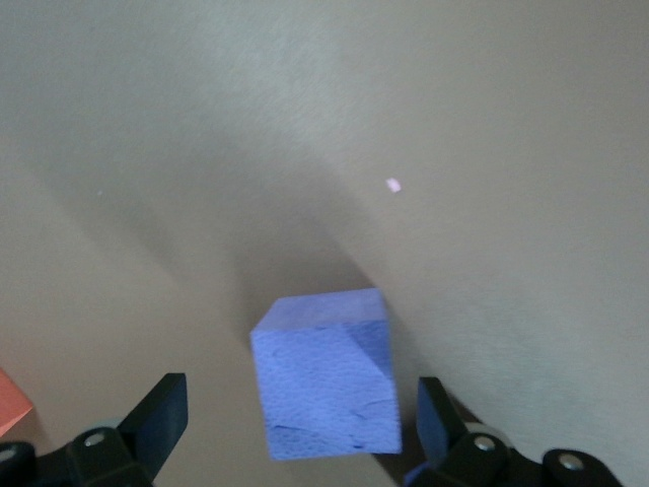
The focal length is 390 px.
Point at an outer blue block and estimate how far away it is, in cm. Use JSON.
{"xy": [320, 345], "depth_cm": 16.8}
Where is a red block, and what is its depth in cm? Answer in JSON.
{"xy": [16, 403], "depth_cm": 24.7}
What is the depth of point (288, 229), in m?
0.23
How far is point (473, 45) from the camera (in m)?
0.20
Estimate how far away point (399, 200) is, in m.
0.22
